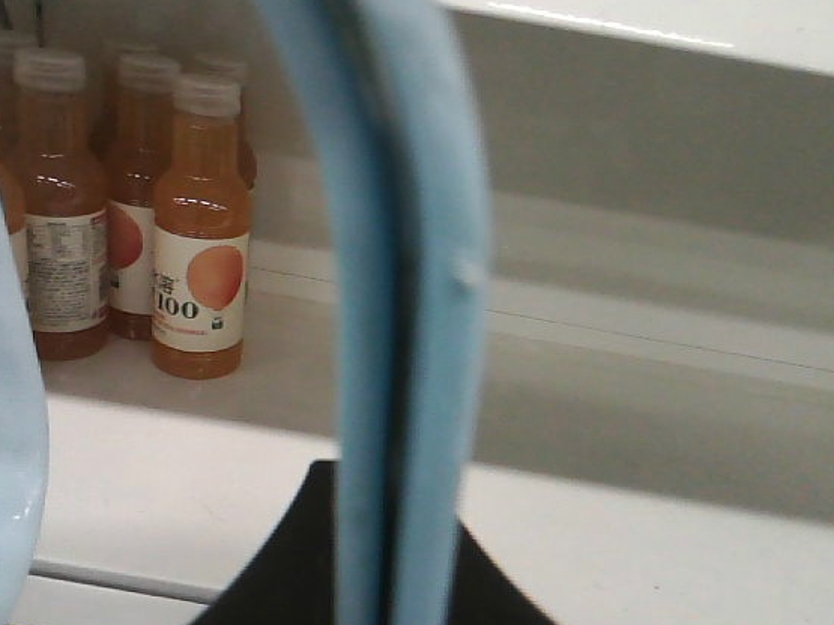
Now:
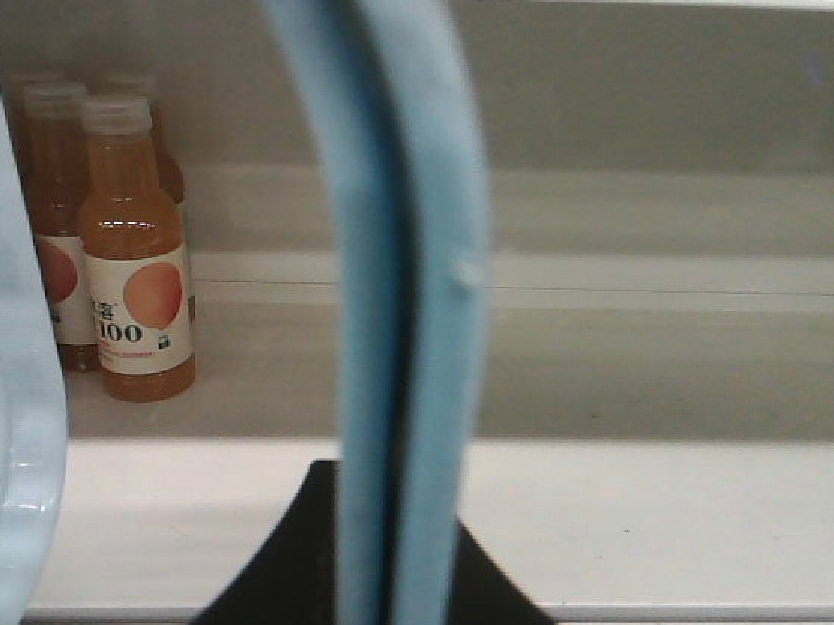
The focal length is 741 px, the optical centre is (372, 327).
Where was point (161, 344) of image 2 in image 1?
[214, 325]
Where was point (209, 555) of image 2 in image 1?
[235, 540]
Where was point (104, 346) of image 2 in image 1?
[159, 318]
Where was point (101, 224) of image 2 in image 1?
[175, 200]
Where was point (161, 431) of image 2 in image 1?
[201, 411]
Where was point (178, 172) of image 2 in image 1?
[253, 159]
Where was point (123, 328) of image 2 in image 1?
[181, 303]
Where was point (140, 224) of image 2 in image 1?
[213, 205]
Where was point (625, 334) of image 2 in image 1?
[674, 385]
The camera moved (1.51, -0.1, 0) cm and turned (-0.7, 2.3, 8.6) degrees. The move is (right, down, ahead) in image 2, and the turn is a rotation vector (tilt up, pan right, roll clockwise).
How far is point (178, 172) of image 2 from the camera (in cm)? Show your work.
In image 1: (253, 159)
Lens distortion: small
Corrected for the turn = (253, 159) rotated by (0.7, -2.3, -8.6) degrees = (197, 170)
Shift in x = 197 - 178 = 19 px
Pixels from centre = 197 - 372 = -175 px
Depth = (focal length * move right - pixels from centre * move ahead) / shift = (741 * 1.51 - (-175) * 0) / 19 = (1118.91 - 0) / 19 = 1118.91 / 19 = 58.9 cm
